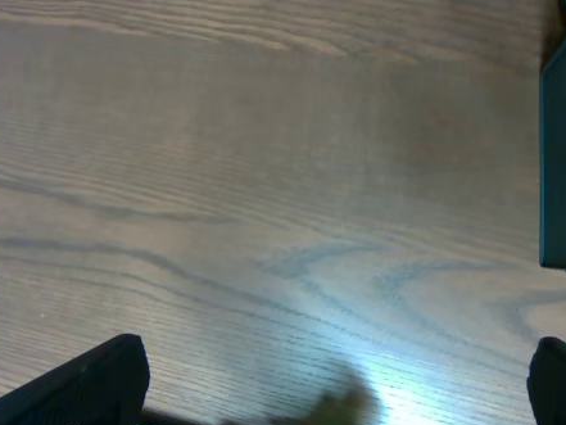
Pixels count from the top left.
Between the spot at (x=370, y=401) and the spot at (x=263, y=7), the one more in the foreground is the spot at (x=370, y=401).
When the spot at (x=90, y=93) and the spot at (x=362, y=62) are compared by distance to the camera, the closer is the spot at (x=362, y=62).
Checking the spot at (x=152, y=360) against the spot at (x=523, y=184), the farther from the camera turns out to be the spot at (x=152, y=360).
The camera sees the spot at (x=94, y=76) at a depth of 487 mm.
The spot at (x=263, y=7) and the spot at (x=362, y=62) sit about 124 mm from each other.
